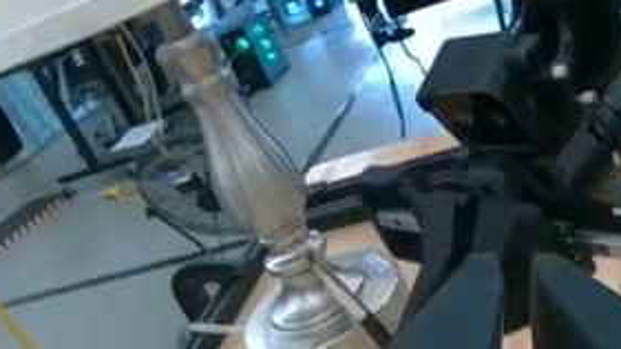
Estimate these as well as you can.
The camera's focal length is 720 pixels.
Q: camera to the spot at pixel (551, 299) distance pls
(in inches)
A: 3.4 in.
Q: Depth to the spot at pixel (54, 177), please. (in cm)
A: 518.8 cm.
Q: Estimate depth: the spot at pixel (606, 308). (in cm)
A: 8.0 cm.
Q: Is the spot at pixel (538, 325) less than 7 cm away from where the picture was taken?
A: No.
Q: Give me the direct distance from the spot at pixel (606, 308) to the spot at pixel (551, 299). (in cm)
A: 0.8 cm.
